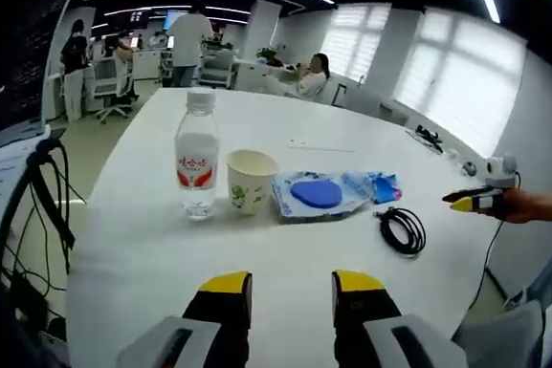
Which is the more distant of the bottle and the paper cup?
Between the bottle and the paper cup, the more distant from the lens is the paper cup.
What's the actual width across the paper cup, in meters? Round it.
In reality, the paper cup is 0.06 m wide.
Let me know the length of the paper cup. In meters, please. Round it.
The estimated length of the paper cup is 0.10 m.
